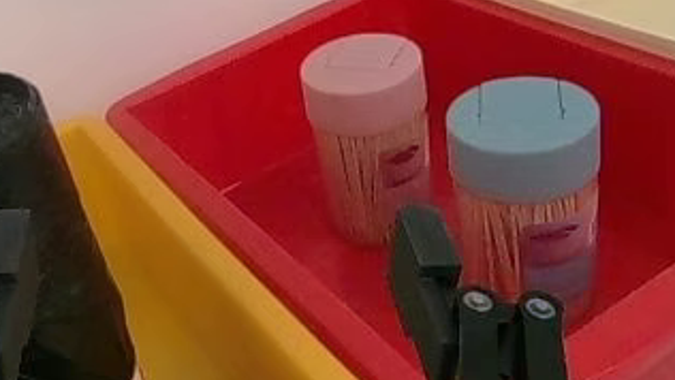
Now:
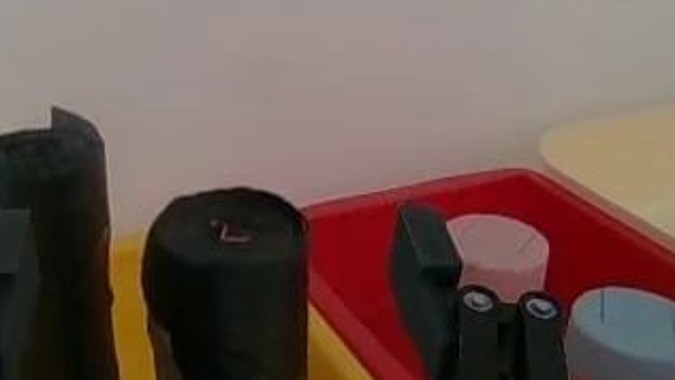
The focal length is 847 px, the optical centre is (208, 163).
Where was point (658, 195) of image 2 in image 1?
out of view
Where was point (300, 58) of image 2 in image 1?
out of view
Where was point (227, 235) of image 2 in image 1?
out of view
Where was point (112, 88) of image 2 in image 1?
out of view
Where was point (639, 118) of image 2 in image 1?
out of view
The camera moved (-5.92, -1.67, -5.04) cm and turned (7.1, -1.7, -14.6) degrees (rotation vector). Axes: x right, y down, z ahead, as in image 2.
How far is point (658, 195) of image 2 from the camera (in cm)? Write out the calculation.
In image 1: out of view, so can't triangulate
Depth by eye ≈ 57.6 cm
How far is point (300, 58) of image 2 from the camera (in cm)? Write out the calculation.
In image 1: out of view, so can't triangulate
Depth by eye ≈ 50.6 cm
